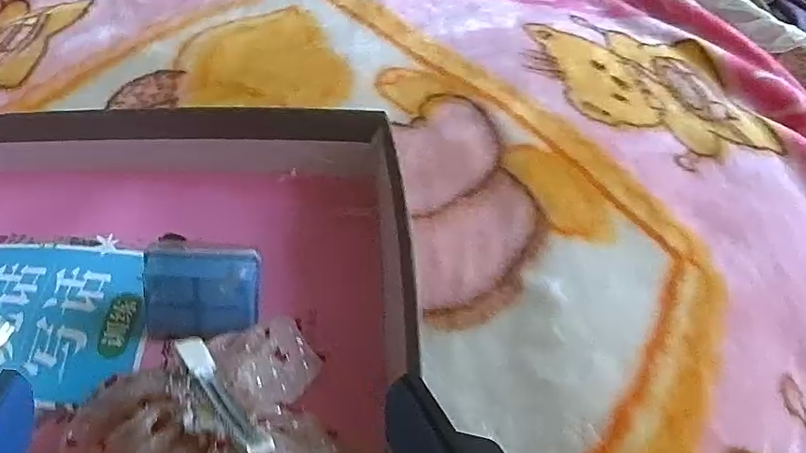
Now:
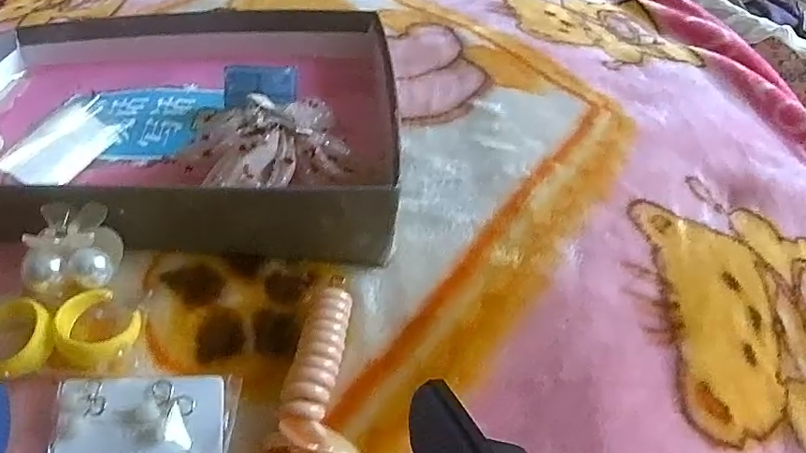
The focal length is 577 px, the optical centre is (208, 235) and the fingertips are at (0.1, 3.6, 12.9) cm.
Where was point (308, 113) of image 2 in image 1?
[271, 377]
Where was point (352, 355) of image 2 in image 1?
out of view
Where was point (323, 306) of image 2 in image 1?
out of view
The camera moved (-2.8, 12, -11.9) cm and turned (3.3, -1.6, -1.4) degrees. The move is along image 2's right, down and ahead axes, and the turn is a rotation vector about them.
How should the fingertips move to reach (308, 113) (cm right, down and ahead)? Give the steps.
Same point in image 1: (271, 377)
Lens distortion: small
Corrected for the turn = (271, 377) rotated by (-3.3, 1.6, 1.4) degrees = (285, 415)
Parallax in y = 415 - 113 = 302 px
Pixels from centre = 415 - 235 = 180 px
Depth = (focal length * move down - pixels from centre * move ahead) / parallax = (577 * 12 - 180 * (-11.9)) / 302 = (6924 - (-2142)) / 302 = 9066 / 302 = 30.0 cm
Right of the camera ≈ 5.3 cm
Down from the camera ≈ -6.5 cm
Offset = (right, down, depth) - fingertips = (5.3, -6.5, 30.0) - (0.1, 3.6, 12.9) = (5.2, -10.1, 17.1) cm
Between the fingers? no
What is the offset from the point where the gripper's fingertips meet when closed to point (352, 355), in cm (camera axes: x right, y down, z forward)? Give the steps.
Same point in image 1: out of view, so can't triangulate
Depth ≈ 21.8 cm
Right of the camera ≈ 5.6 cm
Down from the camera ≈ 4.7 cm
Offset = (right, down, depth) - fingertips = (5.6, 4.7, 21.8) - (0.1, 3.6, 12.9) = (5.5, 1.1, 8.9) cm
Between the fingers? no
